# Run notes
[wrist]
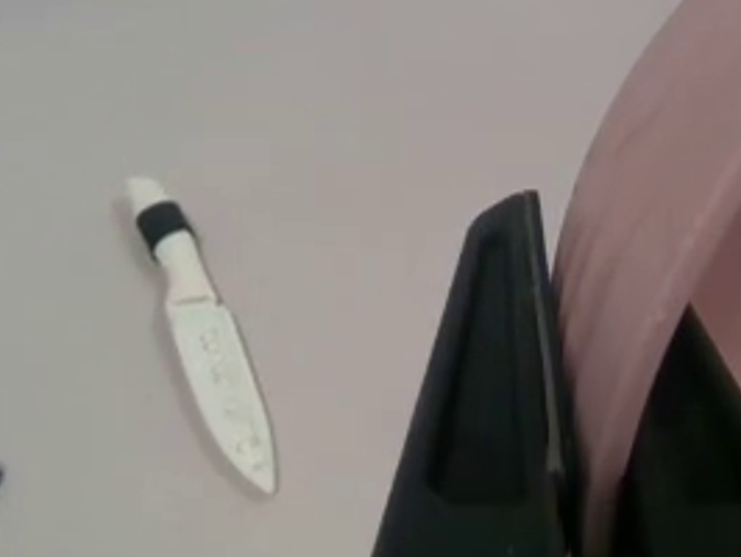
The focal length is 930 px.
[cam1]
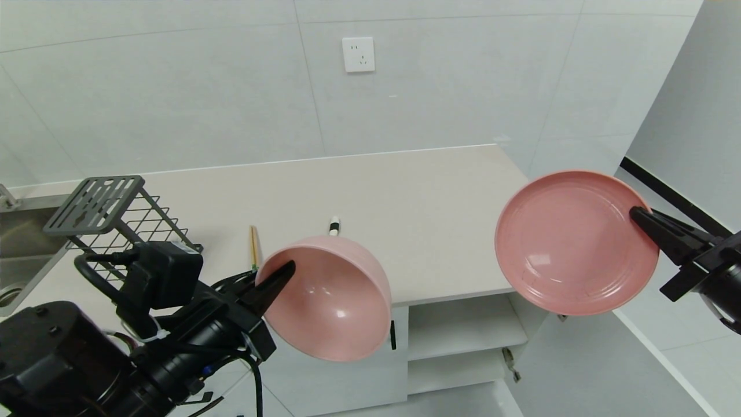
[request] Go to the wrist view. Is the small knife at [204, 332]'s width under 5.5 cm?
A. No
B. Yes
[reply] B
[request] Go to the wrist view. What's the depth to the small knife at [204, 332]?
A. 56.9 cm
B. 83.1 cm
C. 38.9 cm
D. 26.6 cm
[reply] C
